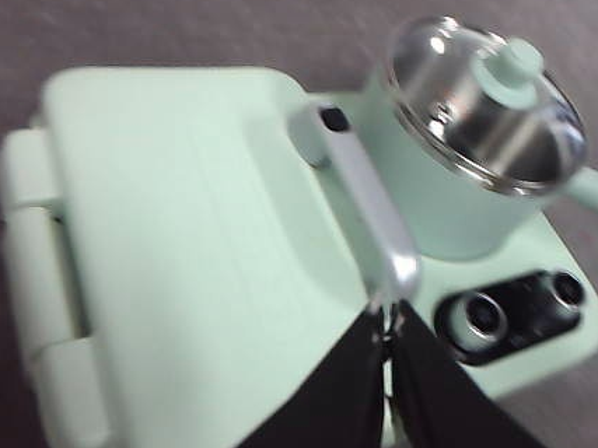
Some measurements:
the lid real-world length:
15 cm.
